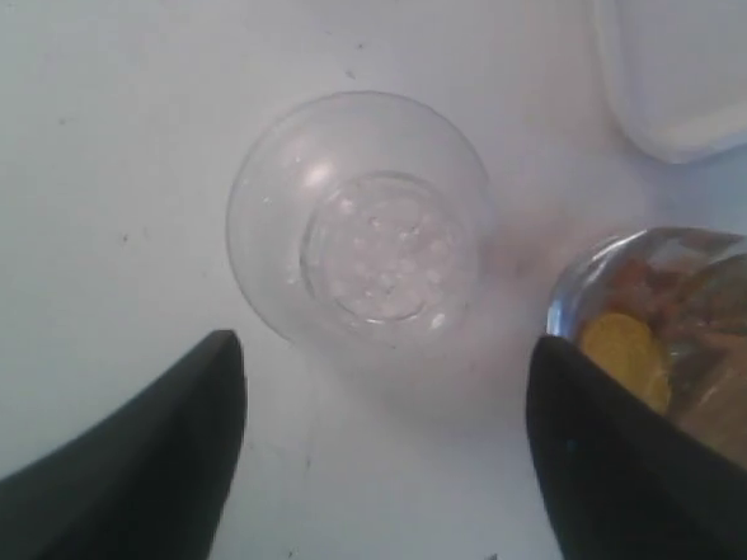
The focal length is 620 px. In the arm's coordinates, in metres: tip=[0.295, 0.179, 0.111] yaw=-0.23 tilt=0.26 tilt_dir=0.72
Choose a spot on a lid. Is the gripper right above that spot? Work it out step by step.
Lid: at (363, 225)
Where the gripper would land: (336, 282)
Offset right in the image ≈ 0.009 m
Offset up in the image ≈ 0.020 m
Image right, in the arm's axes = (cos(yaw), sin(yaw)) = (cos(-0.23), sin(-0.23)) = (0.974, -0.228)
Image up, in the arm's axes = (-sin(yaw), cos(yaw)) = (0.228, 0.974)
Move = offset right * image right + offset up * image up = 0.009 * (0.974, -0.228) + 0.020 * (0.228, 0.974) = (0.013, 0.017) m
Target = tip + move = (0.295, 0.179) + (0.013, 0.017) = (0.308, 0.196) m
Length of the move = sqrt(0.013^2 + 0.017^2) = 0.021 m
Lined up (within 0.02 m)? 0.021 >= 0.02, so no
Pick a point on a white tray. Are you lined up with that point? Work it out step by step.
White tray: at (708, 53)
Where the gripper would land: (336, 282)
Offset right in the image ≈ 0.132 m
Offset up in the image ≈ 0.082 m
Image right, in the arm's axes = (cos(yaw), sin(yaw)) = (cos(-0.23), sin(-0.23)) = (0.974, -0.228)
Image up, in the arm's axes = (-sin(yaw), cos(yaw)) = (0.228, 0.974)
Move = offset right * image right + offset up * image up = 0.132 * (0.974, -0.228) + 0.082 * (0.228, 0.974) = (0.147, 0.050) m
Target = tip + move = (0.295, 0.179) + (0.147, 0.050) = (0.442, 0.229) m
Length of the move = sqrt(0.147^2 + 0.050^2) = 0.155 m
Lined up (within 0.02 m)? 0.155 >= 0.02, so no
